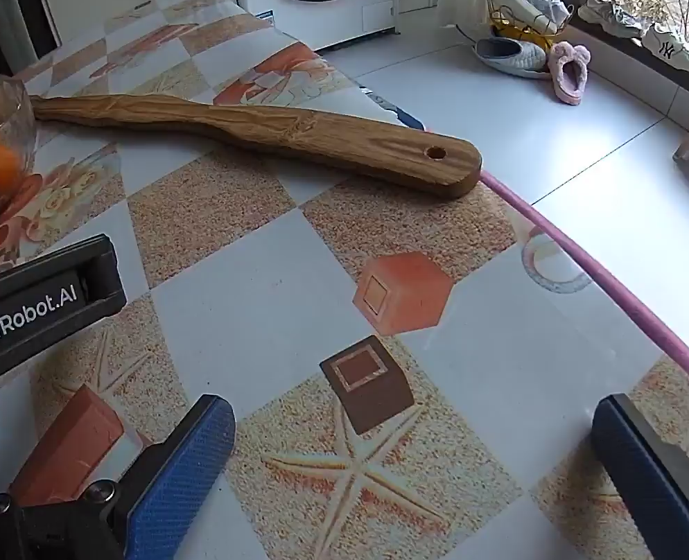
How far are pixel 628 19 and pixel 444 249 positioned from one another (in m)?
1.532

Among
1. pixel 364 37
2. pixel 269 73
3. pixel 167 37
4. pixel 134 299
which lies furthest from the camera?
pixel 364 37

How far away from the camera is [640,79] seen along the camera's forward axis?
3.502 ft

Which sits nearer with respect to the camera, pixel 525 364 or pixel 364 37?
pixel 525 364

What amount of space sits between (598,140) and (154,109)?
3.906 feet

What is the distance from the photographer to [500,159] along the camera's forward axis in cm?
100.9

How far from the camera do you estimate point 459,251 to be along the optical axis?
0.140m

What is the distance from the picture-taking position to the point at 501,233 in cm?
14.2

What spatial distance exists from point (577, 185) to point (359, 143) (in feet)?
3.168

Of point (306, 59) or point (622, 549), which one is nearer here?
point (622, 549)

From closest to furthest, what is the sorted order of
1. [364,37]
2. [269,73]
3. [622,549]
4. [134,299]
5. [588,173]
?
[622,549]
[134,299]
[269,73]
[588,173]
[364,37]

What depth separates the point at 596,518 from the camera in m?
0.083

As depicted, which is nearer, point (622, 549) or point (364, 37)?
point (622, 549)

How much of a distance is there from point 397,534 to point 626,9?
5.491 ft

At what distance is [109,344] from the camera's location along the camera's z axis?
0.455 feet

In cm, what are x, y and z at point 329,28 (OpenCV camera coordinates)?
(-8.4, -89.7, 134.5)

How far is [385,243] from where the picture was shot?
147 mm

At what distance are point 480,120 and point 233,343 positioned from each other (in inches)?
45.50

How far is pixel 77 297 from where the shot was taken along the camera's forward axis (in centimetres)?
10.8

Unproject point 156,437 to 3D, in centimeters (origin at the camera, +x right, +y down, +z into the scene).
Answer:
(-6.0, 4.8, 11.7)

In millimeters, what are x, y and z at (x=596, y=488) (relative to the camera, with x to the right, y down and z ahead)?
(64, 56, 88)

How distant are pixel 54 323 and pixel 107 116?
174 millimetres

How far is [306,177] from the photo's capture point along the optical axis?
0.172 metres
